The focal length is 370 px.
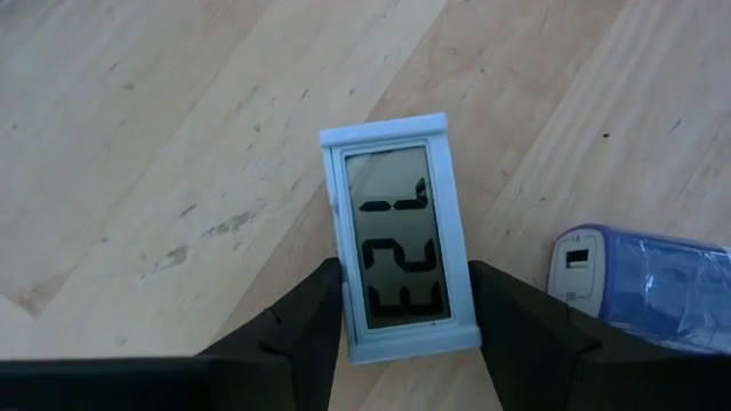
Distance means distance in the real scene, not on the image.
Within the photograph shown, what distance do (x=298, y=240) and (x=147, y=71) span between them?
74 mm

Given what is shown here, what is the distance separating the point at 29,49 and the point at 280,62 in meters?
0.081

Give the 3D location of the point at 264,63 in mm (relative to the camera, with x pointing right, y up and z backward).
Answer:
(-34, 47, -119)

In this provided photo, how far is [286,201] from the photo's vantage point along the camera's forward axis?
118 mm

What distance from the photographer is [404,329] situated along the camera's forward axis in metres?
0.100

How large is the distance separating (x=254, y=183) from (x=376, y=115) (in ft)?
0.146

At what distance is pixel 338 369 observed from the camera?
0.374 feet

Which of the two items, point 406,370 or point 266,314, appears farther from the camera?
point 406,370

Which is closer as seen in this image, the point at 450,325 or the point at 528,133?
the point at 450,325

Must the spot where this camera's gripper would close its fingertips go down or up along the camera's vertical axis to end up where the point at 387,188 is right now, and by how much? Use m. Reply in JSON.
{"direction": "up", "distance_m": 0.025}

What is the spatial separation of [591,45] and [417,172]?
0.075 metres

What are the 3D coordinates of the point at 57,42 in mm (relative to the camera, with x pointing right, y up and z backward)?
(-101, 54, -119)

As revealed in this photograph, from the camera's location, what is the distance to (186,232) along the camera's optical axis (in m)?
0.118

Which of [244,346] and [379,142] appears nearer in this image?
[244,346]

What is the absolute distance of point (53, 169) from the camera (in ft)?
0.388

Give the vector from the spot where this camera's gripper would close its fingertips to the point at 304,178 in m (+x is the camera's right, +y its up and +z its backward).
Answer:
(-0.031, 0.029, -0.009)

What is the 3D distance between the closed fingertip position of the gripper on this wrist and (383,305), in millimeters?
13

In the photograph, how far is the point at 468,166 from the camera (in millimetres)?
118

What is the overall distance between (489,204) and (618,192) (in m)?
0.042

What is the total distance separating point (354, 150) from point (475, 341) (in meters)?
0.059

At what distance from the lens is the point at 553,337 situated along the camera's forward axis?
64 millimetres

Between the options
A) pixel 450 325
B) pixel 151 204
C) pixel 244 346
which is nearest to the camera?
pixel 244 346

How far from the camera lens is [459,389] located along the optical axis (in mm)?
115

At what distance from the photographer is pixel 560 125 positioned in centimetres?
11.8

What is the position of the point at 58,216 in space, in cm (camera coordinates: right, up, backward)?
(-10.0, -0.2, -11.8)

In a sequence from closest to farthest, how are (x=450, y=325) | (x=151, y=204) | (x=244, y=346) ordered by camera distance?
(x=244, y=346) → (x=450, y=325) → (x=151, y=204)

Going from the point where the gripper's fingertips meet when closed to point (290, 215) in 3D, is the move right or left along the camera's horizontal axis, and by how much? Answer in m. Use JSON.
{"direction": "left", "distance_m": 0.035}
